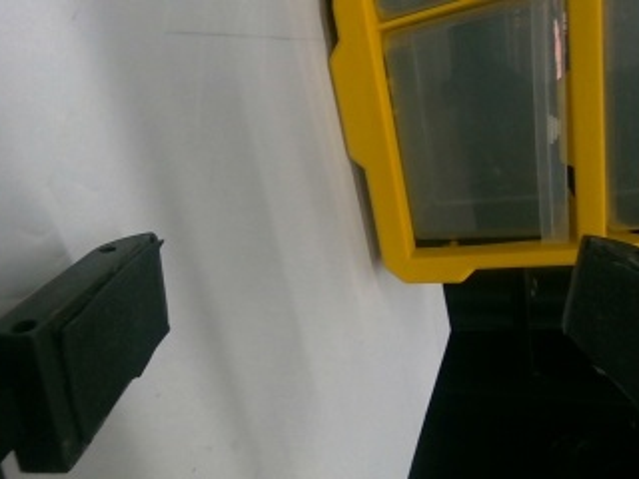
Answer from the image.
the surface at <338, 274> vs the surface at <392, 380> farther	The surface at <392, 380>.
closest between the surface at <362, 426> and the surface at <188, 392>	The surface at <188, 392>.
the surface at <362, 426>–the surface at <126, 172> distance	179 mm.
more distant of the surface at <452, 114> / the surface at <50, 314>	The surface at <452, 114>.
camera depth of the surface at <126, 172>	108 mm.
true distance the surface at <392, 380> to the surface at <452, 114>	164 mm.
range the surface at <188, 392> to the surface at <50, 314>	70 mm.
